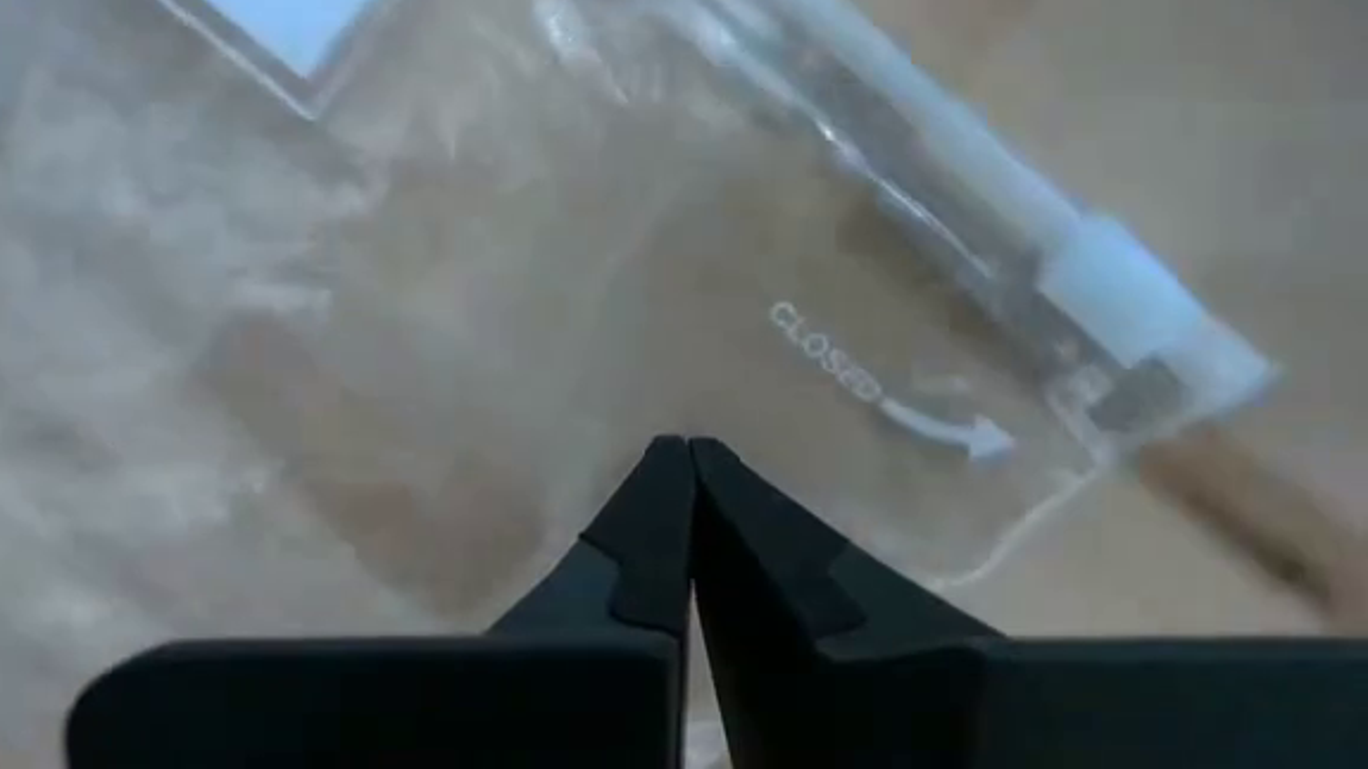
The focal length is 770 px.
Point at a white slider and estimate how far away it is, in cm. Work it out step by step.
Location: (1121, 303)
Opposite edges: (1061, 240), (1173, 343)
Size in pixels = √((1173 − 1061)² + (343 − 240)²) = 152 px
True size ≈ 1.7 cm
Depth = focal length × true size ÷ size in pixels = 770 × 1.7 ÷ 152 = 8.6 cm
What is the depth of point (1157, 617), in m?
0.096
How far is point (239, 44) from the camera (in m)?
0.111
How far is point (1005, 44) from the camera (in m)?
0.084
